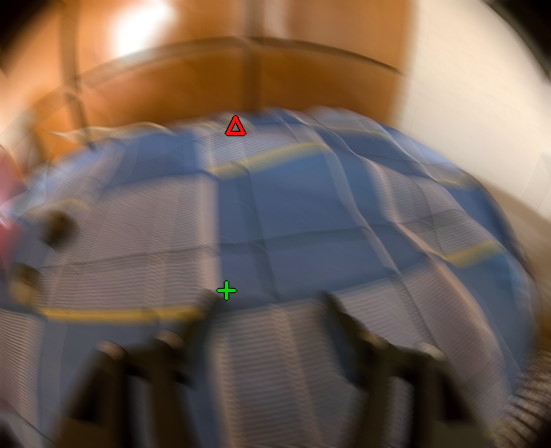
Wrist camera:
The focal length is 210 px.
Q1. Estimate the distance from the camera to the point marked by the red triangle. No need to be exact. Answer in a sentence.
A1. That's 275 mm.

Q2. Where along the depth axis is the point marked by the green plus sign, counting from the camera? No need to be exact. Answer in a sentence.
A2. I'd estimate 127 mm.

